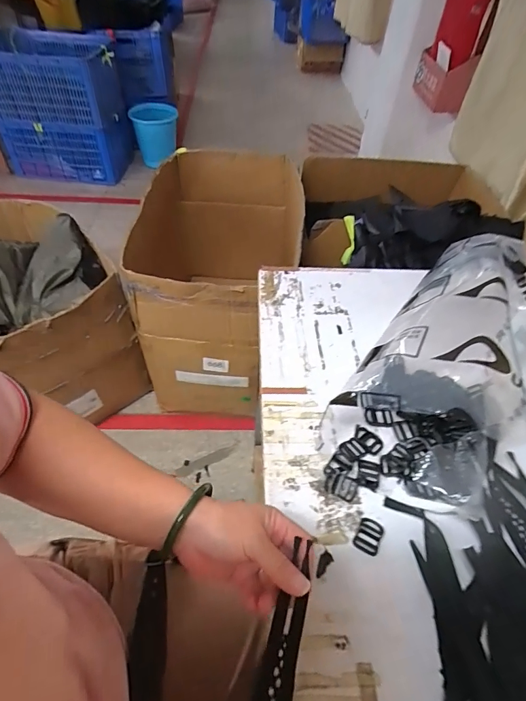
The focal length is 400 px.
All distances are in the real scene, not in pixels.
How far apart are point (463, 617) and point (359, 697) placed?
0.403 ft

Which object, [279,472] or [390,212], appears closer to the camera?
[279,472]

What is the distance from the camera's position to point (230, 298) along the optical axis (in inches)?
36.85

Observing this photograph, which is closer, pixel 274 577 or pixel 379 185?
pixel 274 577

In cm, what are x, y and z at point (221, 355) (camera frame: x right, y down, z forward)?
(-11.2, 1.4, 109.0)

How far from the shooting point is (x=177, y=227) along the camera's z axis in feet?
5.36

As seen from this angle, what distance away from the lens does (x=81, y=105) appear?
1830 mm

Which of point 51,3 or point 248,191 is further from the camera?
point 51,3

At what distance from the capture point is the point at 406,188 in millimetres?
1381

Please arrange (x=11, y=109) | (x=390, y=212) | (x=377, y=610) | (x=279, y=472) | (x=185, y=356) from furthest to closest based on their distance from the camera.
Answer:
1. (x=11, y=109)
2. (x=185, y=356)
3. (x=390, y=212)
4. (x=279, y=472)
5. (x=377, y=610)

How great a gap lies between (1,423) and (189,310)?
70.9 cm

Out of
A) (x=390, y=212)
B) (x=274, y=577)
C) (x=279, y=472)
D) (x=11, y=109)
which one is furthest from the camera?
(x=11, y=109)

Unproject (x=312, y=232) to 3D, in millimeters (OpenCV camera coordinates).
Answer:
(139, -329, 1116)

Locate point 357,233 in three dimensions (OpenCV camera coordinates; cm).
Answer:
(24.6, -30.7, 104.7)

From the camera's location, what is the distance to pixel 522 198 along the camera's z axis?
1167 mm

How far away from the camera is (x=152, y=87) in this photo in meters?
2.15

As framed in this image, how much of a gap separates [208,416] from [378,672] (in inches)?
39.44

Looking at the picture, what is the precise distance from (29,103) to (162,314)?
62.02 inches

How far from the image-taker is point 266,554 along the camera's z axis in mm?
337

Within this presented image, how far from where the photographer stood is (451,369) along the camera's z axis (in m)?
0.55

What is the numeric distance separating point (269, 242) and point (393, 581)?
4.858 feet

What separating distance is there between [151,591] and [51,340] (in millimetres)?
669

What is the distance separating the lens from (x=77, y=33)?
1.96 metres
